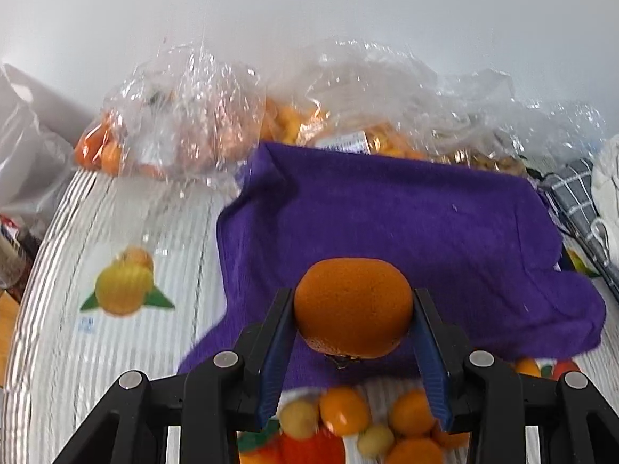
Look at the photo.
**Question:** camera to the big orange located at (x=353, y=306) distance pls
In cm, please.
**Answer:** 10.1cm

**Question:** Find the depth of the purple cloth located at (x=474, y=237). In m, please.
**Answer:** 0.335m

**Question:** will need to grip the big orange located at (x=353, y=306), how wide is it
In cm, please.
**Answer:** 3.9cm

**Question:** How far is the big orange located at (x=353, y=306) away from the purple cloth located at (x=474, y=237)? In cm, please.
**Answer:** 26.8cm

